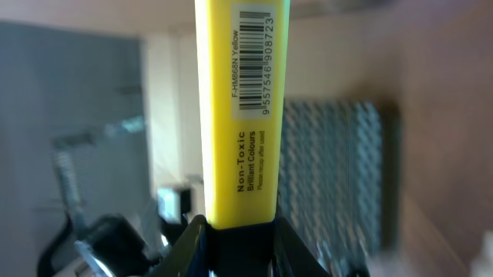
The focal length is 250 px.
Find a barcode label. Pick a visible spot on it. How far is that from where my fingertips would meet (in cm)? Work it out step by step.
Where the fingertips would meet: at (243, 229), depth ≈ 9.5 cm
Barcode label: at (252, 15), depth ≈ 6.8 cm
Ahead = object depth − fingertip depth = 6.8 − 9.5 = -2.7 cm
Right of the fingertips ≈ 0.2 cm
Down from the fingertips ≈ -6.8 cm
Distance = √(ahead² + right² + down²) = √((-2.7)² + 0.2² + (-6.8)²) = 7.3 cm
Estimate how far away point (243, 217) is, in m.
0.083
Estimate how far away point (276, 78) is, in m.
0.074
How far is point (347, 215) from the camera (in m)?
0.526
